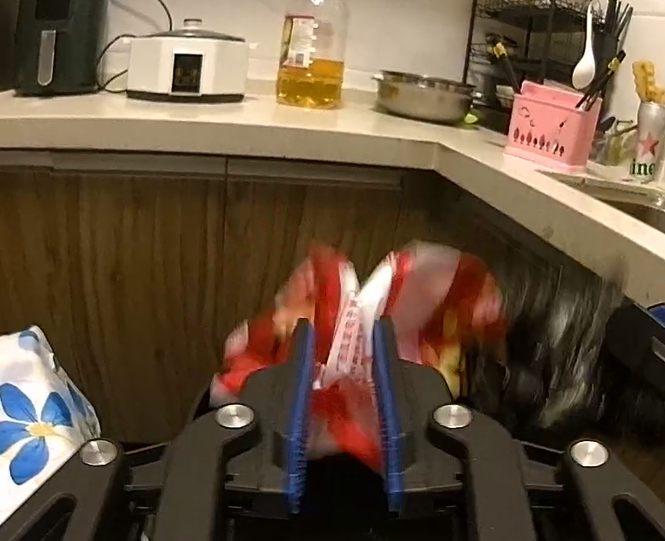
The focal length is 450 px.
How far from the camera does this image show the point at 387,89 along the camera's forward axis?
1.03m

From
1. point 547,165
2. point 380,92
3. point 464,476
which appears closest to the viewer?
point 464,476

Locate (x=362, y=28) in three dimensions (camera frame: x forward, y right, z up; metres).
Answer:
(1.105, 0.081, 0.663)

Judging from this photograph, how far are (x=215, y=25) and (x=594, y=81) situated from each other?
0.92m

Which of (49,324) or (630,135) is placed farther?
(630,135)

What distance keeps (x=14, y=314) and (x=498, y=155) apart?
902 millimetres

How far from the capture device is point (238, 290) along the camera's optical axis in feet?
2.50

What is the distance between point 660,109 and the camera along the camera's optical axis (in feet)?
2.36

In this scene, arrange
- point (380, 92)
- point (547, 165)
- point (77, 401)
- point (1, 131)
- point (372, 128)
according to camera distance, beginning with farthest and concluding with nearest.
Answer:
point (380, 92), point (372, 128), point (547, 165), point (1, 131), point (77, 401)

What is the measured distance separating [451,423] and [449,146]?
2.166 feet

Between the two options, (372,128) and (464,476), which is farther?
(372,128)

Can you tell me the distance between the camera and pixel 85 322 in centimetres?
72.0

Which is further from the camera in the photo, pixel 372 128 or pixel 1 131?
pixel 372 128

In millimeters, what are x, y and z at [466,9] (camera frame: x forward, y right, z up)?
(1134, 404, 774)

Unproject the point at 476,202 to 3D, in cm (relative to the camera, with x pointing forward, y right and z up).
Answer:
(63.1, 21.3, 9.8)

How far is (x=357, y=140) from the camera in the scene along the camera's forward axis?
2.205 feet

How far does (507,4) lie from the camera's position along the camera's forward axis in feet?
3.26

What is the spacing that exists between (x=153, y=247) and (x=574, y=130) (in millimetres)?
713

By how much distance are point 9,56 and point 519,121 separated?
4.012ft

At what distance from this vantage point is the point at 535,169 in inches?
24.43

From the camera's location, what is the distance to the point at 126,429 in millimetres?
851

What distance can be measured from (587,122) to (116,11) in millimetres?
1125

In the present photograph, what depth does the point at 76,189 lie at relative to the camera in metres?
0.62
